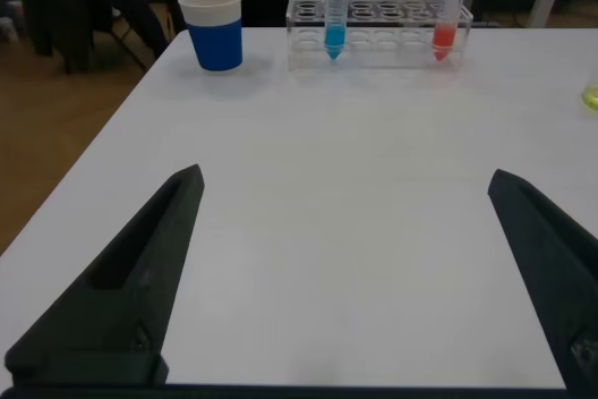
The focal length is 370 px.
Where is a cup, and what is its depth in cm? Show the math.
Pixel: (211, 7)
Edge pixels: (188, 31), (240, 30)
Apparent size = √((240 - 188)² + (31 - 30)²) = 52 px
True size ≈ 6.4 cm
Depth = focal length × true size / apparent size = 370 × 6.4 / 52 = 45.5 cm
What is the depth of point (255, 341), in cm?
22.8
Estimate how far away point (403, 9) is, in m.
0.517
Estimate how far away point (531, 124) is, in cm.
40.4
